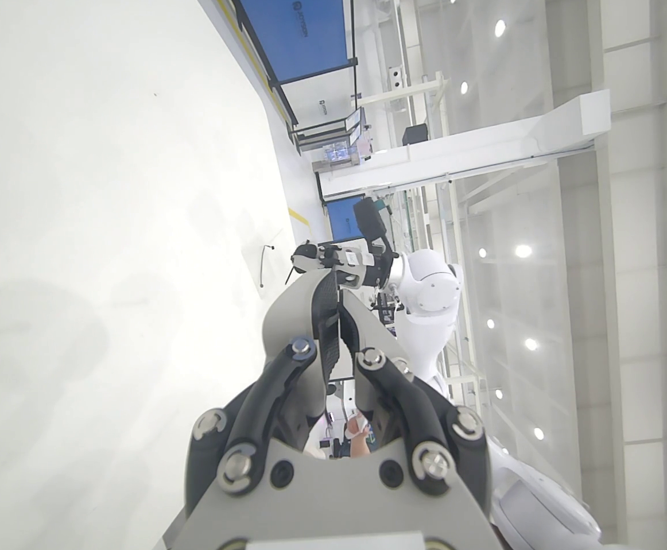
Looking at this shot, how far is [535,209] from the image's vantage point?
3172 millimetres

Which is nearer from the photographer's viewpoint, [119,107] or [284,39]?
[119,107]

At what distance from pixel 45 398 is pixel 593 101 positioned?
338.5 centimetres

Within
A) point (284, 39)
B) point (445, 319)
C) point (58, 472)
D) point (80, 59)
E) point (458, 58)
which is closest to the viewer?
point (58, 472)

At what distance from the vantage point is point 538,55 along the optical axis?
2711 mm

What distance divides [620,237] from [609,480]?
2.665 metres

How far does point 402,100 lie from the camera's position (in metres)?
4.359

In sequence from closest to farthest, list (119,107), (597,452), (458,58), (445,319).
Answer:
1. (119,107)
2. (445,319)
3. (597,452)
4. (458,58)

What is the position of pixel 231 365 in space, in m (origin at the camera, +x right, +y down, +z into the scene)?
(-0.121, 0.109, 0.305)

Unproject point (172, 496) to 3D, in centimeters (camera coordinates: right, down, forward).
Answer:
(-12.5, 17.0, 18.6)

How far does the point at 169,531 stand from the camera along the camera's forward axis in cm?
17.5

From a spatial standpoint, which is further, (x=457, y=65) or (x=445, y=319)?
(x=457, y=65)

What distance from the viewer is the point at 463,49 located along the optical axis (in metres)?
3.749

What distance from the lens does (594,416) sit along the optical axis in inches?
104.90

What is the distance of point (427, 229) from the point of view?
4971 mm

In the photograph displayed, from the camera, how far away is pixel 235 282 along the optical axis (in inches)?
13.97

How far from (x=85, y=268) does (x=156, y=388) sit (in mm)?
102

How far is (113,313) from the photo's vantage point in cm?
18.3

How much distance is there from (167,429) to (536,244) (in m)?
4.032

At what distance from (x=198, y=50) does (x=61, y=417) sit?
17.86 inches

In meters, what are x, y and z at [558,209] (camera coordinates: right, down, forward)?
(2.489, -0.724, 2.867)

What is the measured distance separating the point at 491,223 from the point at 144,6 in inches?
176.28

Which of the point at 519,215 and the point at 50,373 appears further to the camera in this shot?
the point at 519,215
